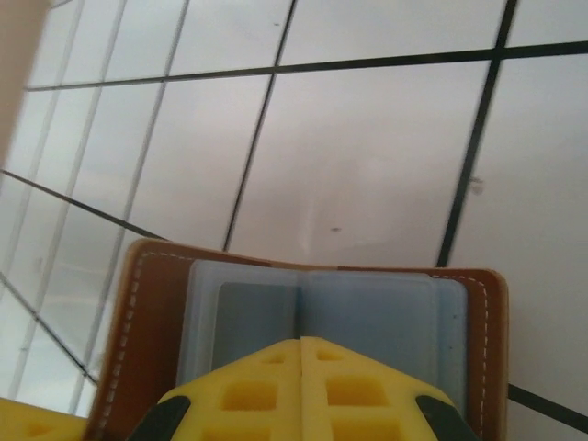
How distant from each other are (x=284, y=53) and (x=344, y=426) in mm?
166

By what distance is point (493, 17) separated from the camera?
0.12m

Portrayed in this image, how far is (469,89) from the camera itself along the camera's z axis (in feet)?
0.40

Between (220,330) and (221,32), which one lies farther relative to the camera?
(221,32)

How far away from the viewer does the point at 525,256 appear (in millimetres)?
103

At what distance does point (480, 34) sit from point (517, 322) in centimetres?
9.4

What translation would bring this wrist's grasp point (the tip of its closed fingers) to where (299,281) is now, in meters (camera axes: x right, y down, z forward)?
(0.000, -0.017, 0.019)

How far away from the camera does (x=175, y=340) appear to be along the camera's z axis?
87 mm

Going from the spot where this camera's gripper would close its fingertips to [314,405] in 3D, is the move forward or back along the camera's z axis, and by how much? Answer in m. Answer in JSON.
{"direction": "back", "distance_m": 0.033}

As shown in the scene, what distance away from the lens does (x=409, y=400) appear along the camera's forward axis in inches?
2.42

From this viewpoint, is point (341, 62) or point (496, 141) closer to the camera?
point (496, 141)

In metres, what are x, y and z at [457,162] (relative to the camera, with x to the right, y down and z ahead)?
(0.054, -0.020, 0.119)

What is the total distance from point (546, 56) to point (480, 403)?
0.332 ft

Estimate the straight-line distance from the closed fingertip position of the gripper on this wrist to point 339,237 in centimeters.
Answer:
5.8

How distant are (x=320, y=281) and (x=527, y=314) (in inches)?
2.31

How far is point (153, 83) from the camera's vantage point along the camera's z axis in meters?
0.25

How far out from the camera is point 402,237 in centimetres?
12.6

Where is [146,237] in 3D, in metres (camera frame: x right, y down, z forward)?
(-0.090, 0.008, 0.221)

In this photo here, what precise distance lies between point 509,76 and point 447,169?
1.33 inches

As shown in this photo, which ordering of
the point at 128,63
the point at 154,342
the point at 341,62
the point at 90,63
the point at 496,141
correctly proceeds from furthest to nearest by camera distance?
1. the point at 90,63
2. the point at 128,63
3. the point at 341,62
4. the point at 496,141
5. the point at 154,342

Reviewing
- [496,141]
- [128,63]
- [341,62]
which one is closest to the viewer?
[496,141]

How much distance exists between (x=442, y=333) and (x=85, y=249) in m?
0.26

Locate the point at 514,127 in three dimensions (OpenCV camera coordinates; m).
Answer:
(0.068, -0.030, 0.110)

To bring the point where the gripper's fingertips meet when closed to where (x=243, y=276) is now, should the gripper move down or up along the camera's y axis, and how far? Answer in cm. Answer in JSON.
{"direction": "up", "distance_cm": 2.1}

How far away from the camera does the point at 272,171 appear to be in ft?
0.55

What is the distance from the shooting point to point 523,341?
0.328 feet

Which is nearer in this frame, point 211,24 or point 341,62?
point 341,62
